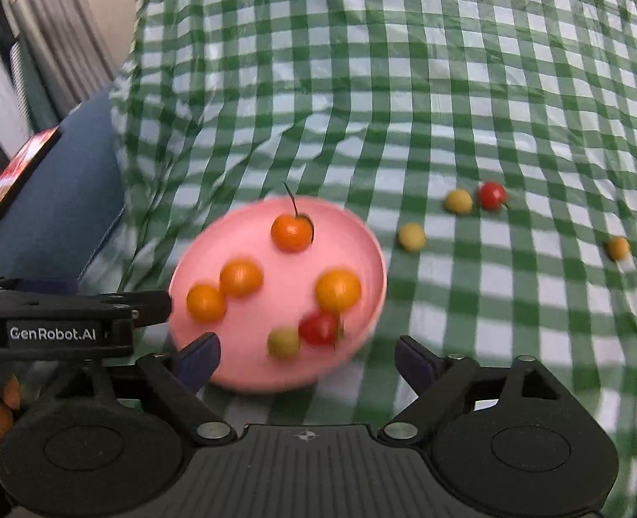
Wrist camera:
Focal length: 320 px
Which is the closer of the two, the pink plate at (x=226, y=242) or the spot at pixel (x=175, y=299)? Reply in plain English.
Closer: the spot at pixel (x=175, y=299)

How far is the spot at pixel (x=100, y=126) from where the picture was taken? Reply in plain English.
About 12.5 inches.

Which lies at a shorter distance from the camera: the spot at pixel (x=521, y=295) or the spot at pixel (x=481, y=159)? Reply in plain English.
That would be the spot at pixel (x=521, y=295).

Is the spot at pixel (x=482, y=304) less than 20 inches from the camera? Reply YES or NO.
YES

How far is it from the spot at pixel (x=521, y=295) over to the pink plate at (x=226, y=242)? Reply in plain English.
Estimated: 11.5 inches.

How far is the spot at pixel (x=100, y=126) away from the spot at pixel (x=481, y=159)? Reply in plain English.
That's roughly 19.5 inches.

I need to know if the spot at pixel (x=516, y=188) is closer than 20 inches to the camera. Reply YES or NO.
YES

